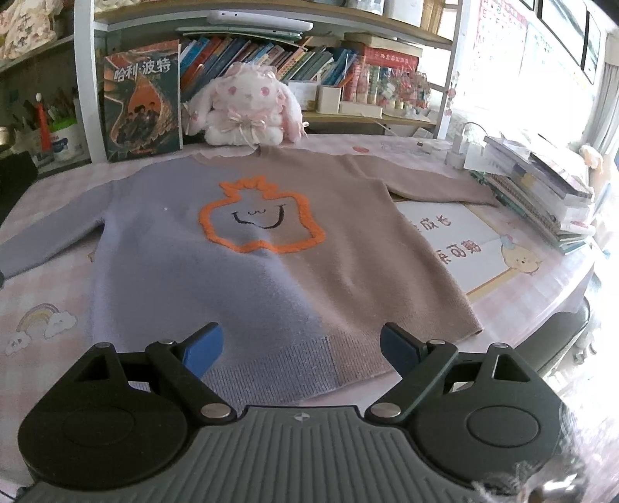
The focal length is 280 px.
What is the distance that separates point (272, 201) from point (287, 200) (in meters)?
0.02

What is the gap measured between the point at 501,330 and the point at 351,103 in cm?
64.2

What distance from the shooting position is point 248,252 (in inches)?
11.26

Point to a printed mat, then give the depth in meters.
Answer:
[460,248], 0.349 meters

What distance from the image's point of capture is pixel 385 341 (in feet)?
0.40

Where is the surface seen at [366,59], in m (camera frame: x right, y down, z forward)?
(0.186, -0.545, 0.641)

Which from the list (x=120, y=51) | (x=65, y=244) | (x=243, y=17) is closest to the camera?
(x=65, y=244)

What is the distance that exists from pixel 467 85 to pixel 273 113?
1.11m

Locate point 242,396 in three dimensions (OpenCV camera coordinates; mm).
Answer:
(-40, 97, 183)

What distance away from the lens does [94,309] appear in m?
0.21

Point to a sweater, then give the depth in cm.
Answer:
(271,248), 29.6 cm

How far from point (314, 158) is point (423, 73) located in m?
0.55

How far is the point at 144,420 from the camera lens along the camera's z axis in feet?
0.16

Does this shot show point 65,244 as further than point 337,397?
Yes

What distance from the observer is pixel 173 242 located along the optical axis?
0.29 metres

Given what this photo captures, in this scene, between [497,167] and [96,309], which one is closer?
[96,309]

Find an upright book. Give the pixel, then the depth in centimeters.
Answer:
(143, 101), 43.6 centimeters

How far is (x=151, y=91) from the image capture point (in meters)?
0.43

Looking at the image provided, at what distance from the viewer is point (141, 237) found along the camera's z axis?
0.29m

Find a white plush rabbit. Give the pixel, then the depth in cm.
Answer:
(248,110), 49.6 cm

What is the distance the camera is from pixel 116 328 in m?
0.20
